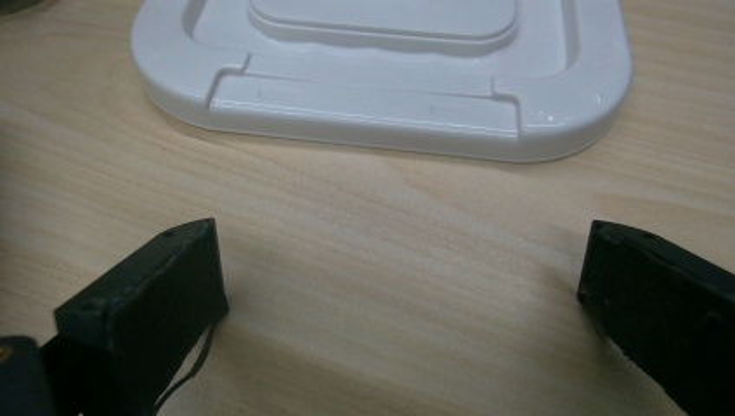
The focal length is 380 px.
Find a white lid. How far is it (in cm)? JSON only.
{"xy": [475, 78], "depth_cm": 12.4}
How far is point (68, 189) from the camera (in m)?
0.113
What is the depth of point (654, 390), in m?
0.087
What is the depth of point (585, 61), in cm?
11.9
